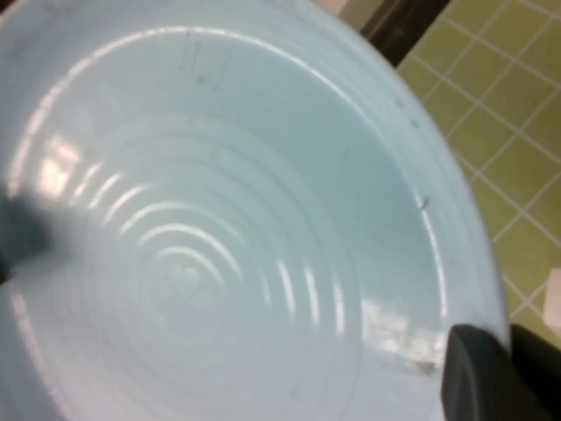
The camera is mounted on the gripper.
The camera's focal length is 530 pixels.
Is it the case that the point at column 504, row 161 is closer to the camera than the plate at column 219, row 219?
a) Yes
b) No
b) No
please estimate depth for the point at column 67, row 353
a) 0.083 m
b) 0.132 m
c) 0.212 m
c) 0.212 m
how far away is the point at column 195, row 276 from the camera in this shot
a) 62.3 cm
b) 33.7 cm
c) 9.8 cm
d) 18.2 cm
d) 18.2 cm
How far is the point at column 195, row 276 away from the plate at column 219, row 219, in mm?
23 mm
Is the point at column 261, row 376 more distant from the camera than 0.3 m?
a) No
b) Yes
a) No
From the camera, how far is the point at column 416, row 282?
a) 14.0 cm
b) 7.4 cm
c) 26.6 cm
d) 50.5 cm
a) 14.0 cm
